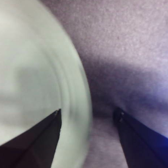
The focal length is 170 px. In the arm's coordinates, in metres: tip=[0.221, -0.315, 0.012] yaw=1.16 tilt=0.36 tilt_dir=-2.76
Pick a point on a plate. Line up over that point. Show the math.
Plate: at (17, 73)
Where the gripper would land: (89, 113)
Gap right in the picture ≈ -0.059 m
Gap up in the picture ≈ 0.033 m
Picture right, in the arm's axes = (cos(yaw), sin(yaw)) = (cos(1.16), sin(1.16)) = (0.399, 0.917)
Picture up, in the arm's axes = (-sin(yaw), cos(yaw)) = (-0.917, 0.399)
Move = gap right × picture right + gap up × picture up = -0.059 × (0.399, 0.917) + 0.033 × (-0.917, 0.399) = (-0.054, -0.041) m
New position = tip + move = (0.221, -0.315) + (-0.054, -0.041) = (0.167, -0.356) m
Length of the move = √((-0.054)² + (-0.041)²) = 0.068 m
Already lined up (within 0.02 m)? 0.068 ≥ 0.02, so no
